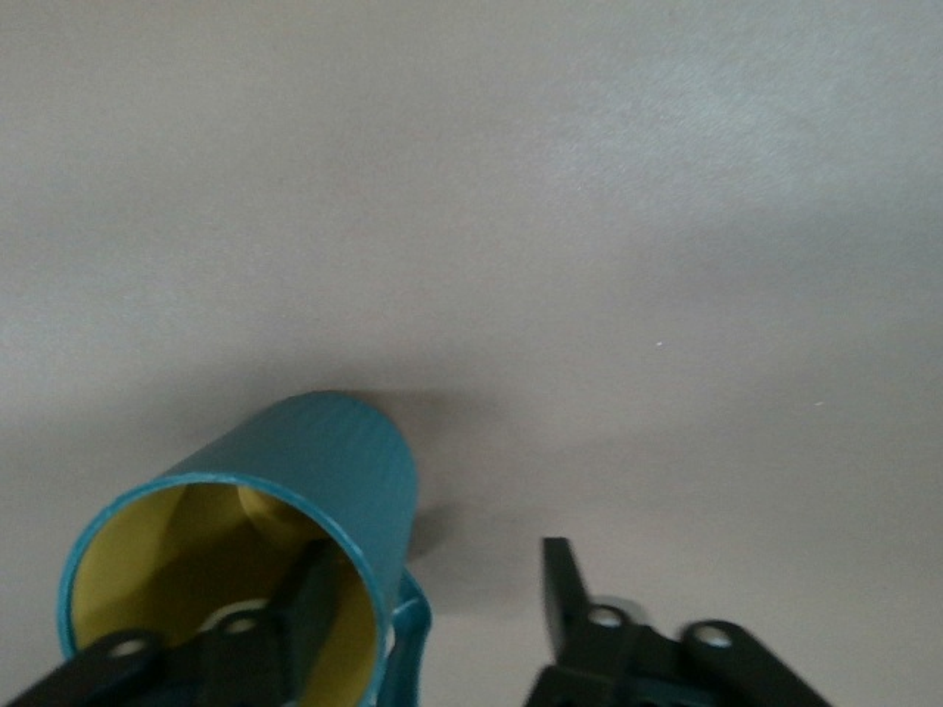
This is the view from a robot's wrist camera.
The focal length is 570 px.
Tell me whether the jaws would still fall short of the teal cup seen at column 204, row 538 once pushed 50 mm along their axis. no
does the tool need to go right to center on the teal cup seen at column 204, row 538 no
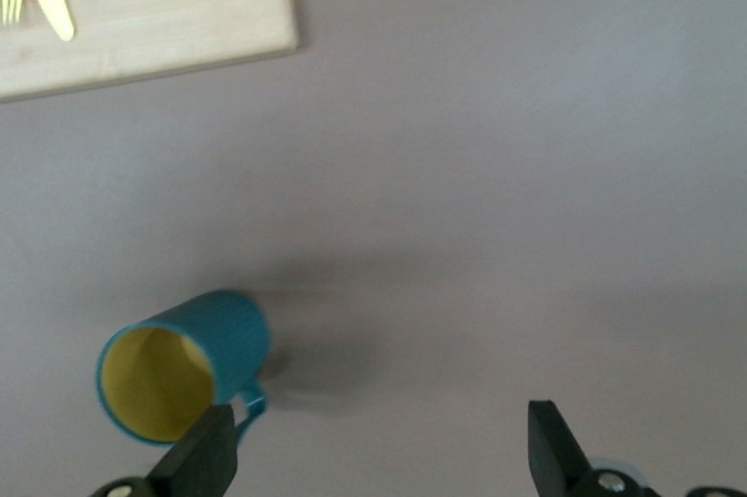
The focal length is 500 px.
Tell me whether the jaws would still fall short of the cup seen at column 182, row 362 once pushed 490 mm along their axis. no
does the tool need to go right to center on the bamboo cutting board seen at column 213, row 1 no
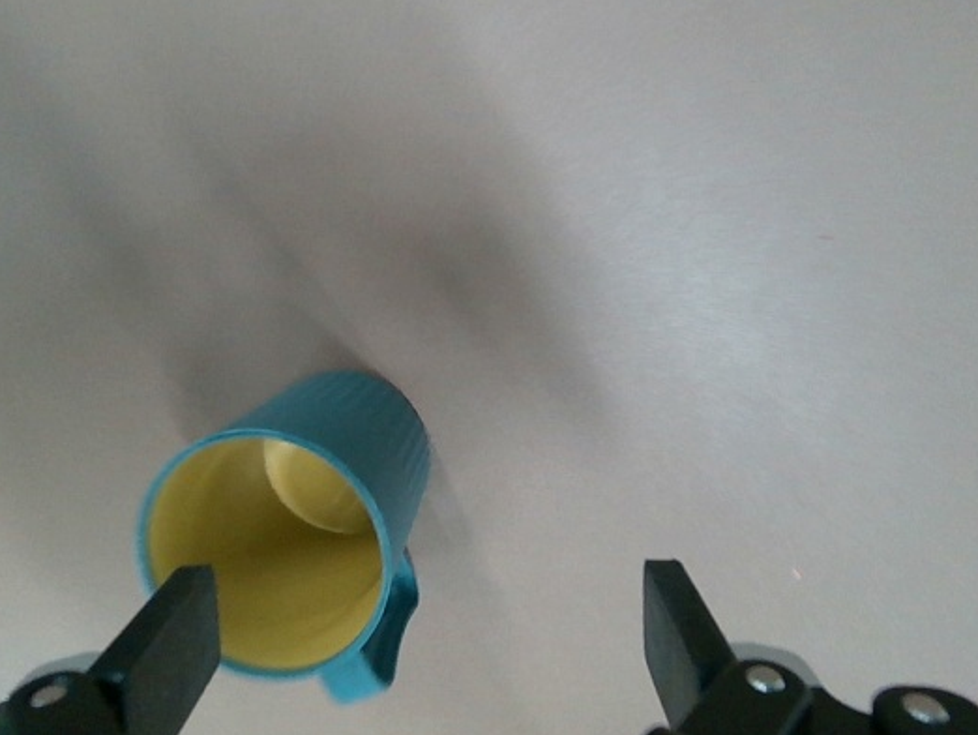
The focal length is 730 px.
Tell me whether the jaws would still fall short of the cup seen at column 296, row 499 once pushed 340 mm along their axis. no
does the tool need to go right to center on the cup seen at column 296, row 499 no
